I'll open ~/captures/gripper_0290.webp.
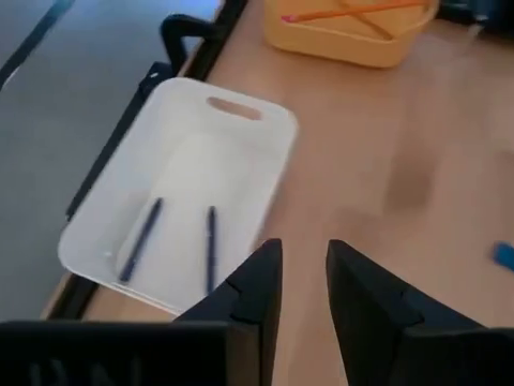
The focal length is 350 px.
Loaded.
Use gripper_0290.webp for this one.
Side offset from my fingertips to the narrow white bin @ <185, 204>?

Just about 103 mm left.

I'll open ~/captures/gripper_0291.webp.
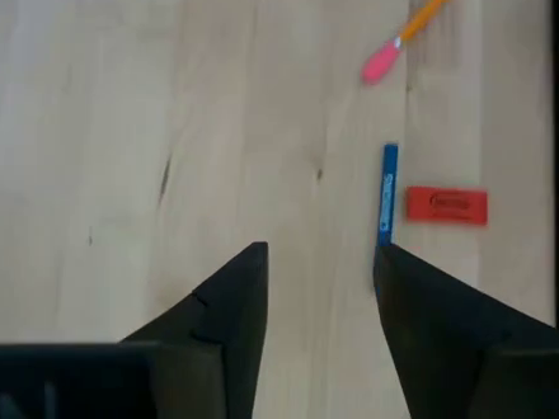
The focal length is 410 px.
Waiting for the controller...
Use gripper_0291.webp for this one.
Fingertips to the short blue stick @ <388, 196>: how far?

It's 139 mm.

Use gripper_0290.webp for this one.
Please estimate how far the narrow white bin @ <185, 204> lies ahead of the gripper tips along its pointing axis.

The narrow white bin @ <185, 204>: 239 mm.

